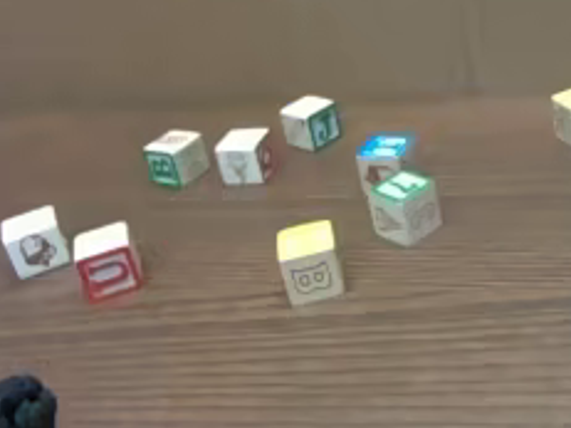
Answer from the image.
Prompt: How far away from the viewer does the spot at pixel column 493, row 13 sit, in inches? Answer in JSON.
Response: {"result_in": 22.9}

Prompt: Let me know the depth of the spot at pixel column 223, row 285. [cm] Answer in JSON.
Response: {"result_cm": 48.2}

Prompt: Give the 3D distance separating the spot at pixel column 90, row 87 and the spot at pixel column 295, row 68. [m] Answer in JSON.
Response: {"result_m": 0.225}

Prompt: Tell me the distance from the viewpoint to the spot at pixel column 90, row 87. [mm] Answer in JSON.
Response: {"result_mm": 814}

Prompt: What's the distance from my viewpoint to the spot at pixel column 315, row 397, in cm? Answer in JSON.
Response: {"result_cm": 38.4}

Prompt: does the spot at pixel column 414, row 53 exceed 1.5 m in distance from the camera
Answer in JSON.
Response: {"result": false}

